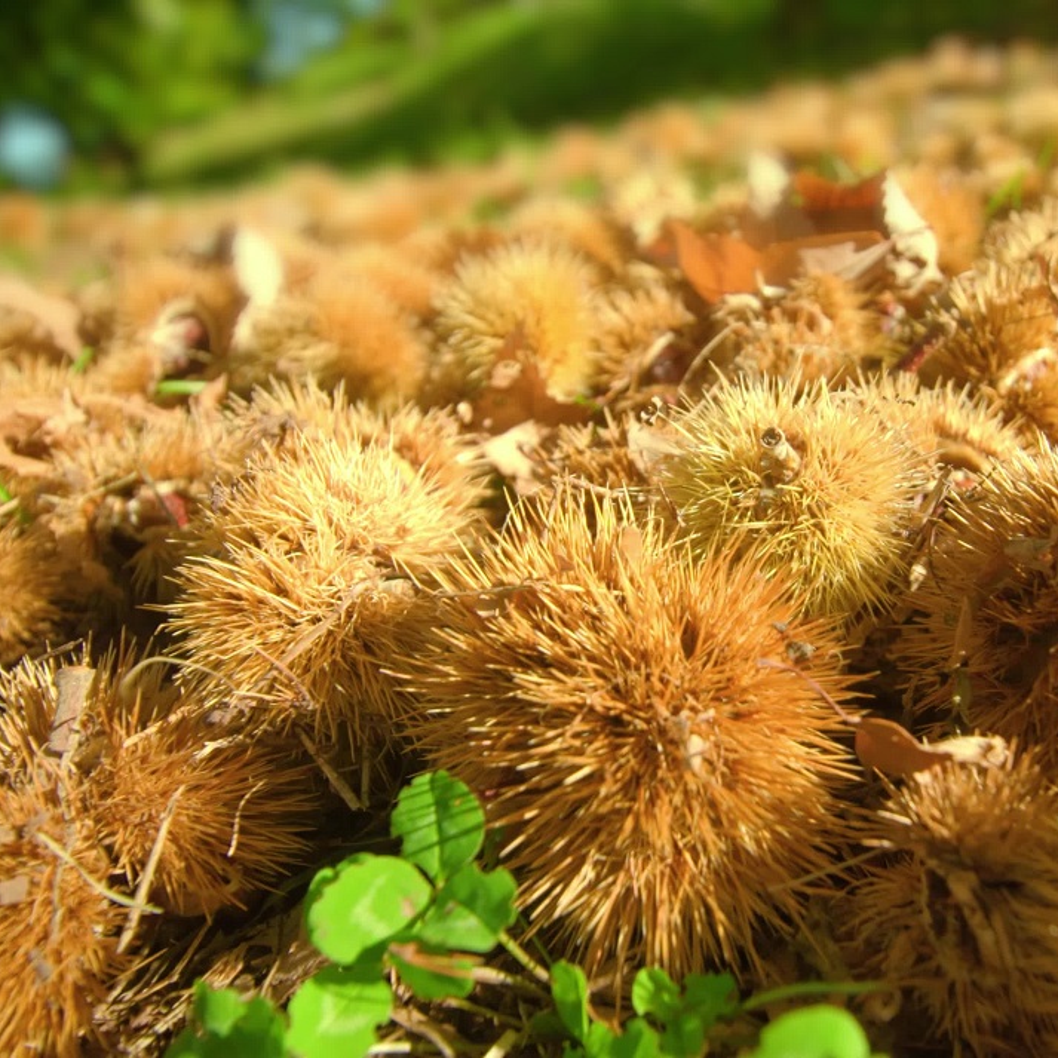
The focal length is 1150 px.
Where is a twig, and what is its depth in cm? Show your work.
Position in the image: (149, 873)
Edge pixels: (120, 953), (184, 784)
Size in the image = sqrt((184 - 120)**2 + (953 - 784)**2) = 181 px
Physical size ~ 2.7 cm
Distance from the camera = focal length * physical size / size in the image = 1150 * 2.7 / 181 = 17.2 cm
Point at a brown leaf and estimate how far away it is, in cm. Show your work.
Position in the image: (920, 757)
Edge pixels: (855, 744), (1009, 754)
Size in the image = sqrt((1009 - 855)**2 + (754 - 744)**2) = 154 px
Physical size ~ 2.3 cm
Distance from the camera = focal length * physical size / size in the image = 1150 * 2.3 / 154 = 17.2 cm
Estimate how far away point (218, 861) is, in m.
0.182
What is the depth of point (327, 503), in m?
0.194
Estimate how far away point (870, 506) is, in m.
0.186
